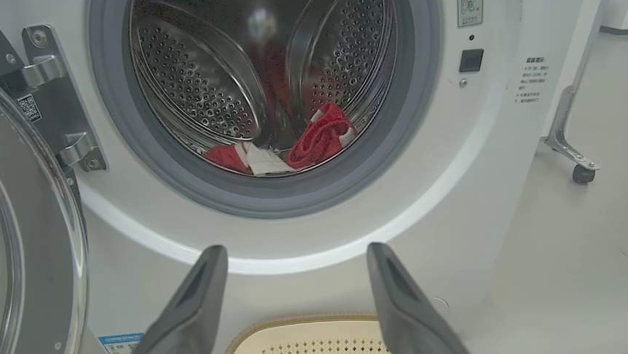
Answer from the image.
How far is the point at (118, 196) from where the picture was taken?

About 36.4 centimetres.

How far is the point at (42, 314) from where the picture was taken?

About 23.9 centimetres.

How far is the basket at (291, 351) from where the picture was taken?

About 47.1 centimetres.

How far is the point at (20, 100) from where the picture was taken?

About 24.3 centimetres.

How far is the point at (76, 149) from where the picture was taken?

About 30.9 centimetres.

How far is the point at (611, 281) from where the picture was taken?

About 69.2 centimetres.

